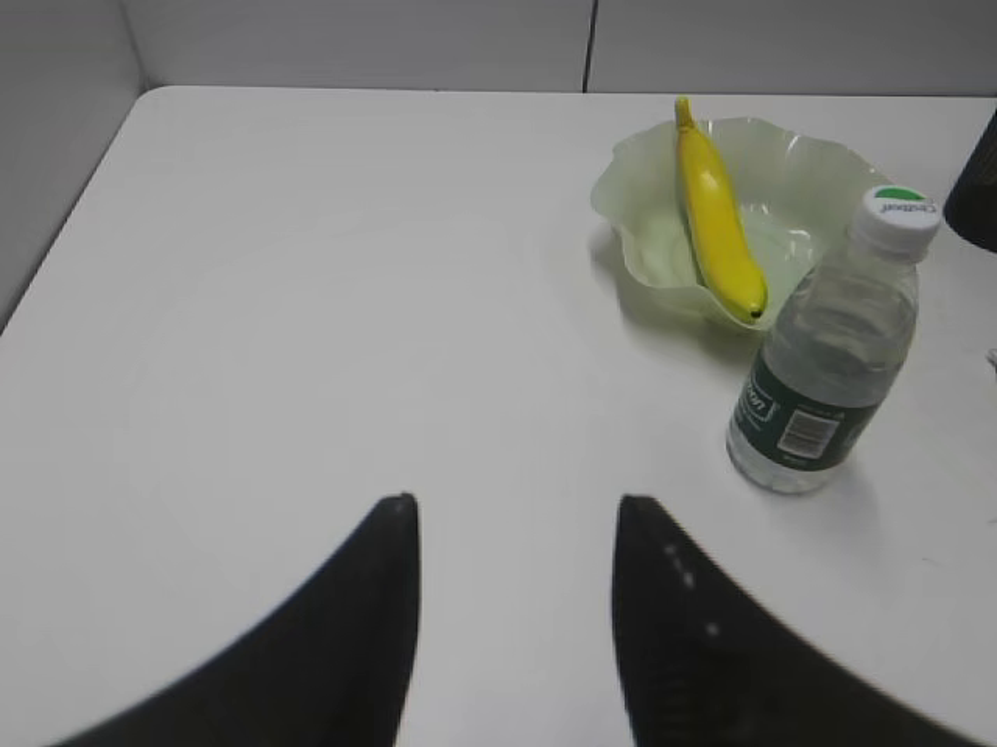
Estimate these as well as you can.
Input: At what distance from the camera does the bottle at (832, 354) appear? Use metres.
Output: 0.343 m
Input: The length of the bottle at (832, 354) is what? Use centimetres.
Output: 16.4 cm
